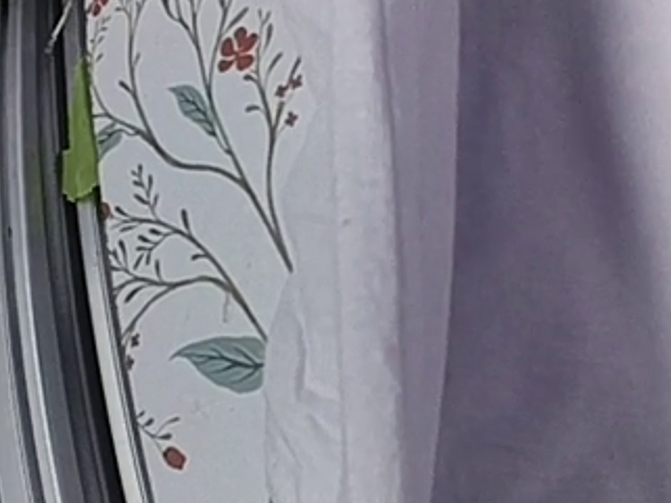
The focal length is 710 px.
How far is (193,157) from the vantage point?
210mm

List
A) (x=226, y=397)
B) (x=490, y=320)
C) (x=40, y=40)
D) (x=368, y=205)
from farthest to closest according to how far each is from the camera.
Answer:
(x=40, y=40) > (x=226, y=397) > (x=490, y=320) > (x=368, y=205)

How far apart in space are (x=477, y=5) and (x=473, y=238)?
56 mm

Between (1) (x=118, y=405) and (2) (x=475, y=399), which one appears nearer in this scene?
(2) (x=475, y=399)

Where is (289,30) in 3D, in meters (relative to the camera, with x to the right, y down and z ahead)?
(-0.013, -0.063, 0.197)

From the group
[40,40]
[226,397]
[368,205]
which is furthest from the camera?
[40,40]

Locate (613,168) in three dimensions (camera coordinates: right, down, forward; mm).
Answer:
(55, -17, 134)

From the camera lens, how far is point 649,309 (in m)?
0.124

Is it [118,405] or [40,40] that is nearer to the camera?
[118,405]

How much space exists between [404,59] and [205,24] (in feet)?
0.458

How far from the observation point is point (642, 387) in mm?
122

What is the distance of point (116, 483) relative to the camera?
23.4cm

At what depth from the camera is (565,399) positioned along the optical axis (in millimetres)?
130

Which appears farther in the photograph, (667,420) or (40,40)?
(40,40)

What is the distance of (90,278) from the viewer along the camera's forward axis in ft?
0.835

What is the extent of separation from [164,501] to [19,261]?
11.6 centimetres

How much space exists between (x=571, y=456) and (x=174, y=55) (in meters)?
0.175

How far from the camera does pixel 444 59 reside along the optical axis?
0.114m

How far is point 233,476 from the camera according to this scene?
17.7 centimetres

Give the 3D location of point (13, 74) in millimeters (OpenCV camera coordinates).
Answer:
(-143, -80, 289)

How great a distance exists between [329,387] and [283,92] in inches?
3.39

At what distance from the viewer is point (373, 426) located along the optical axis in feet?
0.286
